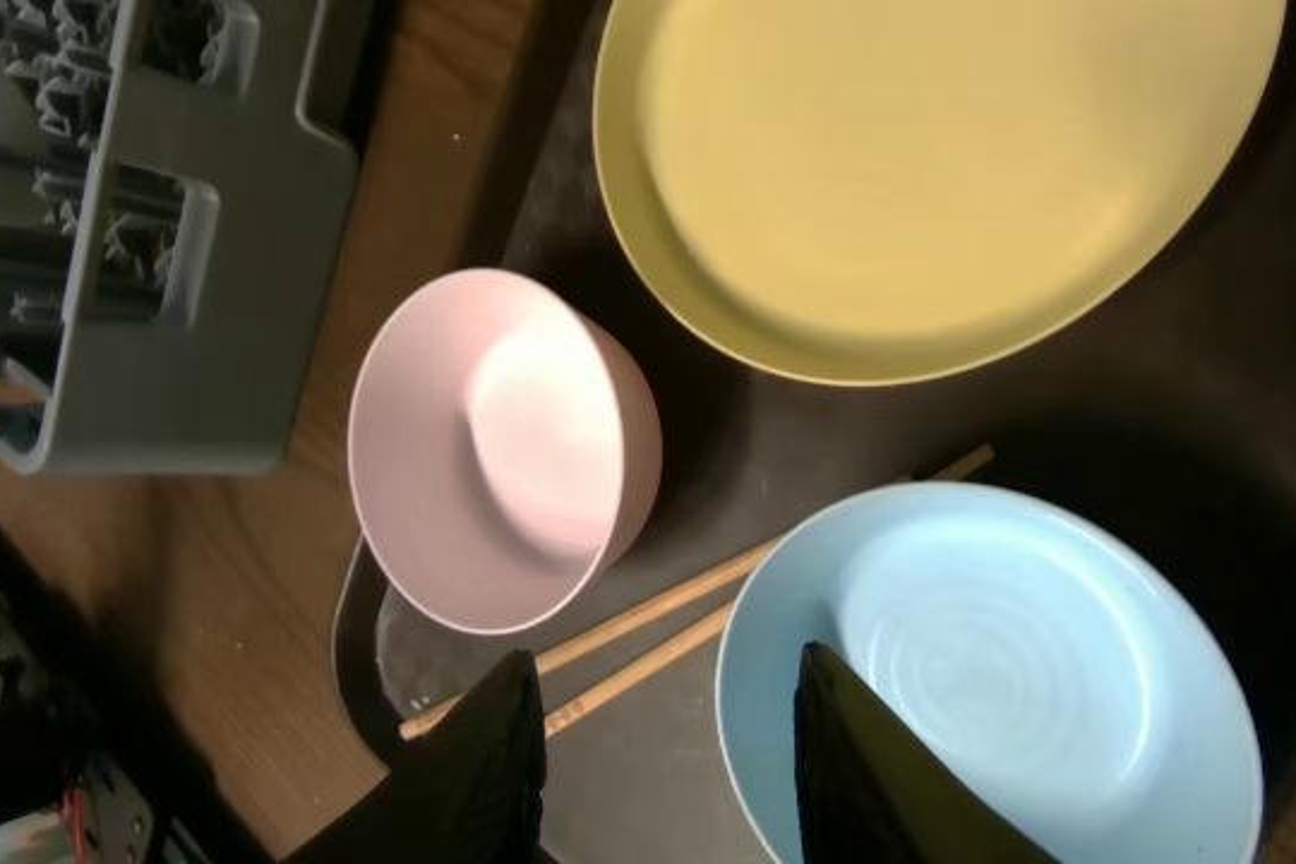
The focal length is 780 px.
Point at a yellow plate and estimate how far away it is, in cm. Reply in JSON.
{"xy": [903, 169], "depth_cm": 22.9}
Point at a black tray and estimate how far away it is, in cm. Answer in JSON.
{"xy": [1213, 416], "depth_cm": 19.4}
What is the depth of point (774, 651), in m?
0.214
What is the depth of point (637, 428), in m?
0.244
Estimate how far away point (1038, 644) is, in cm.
20.8
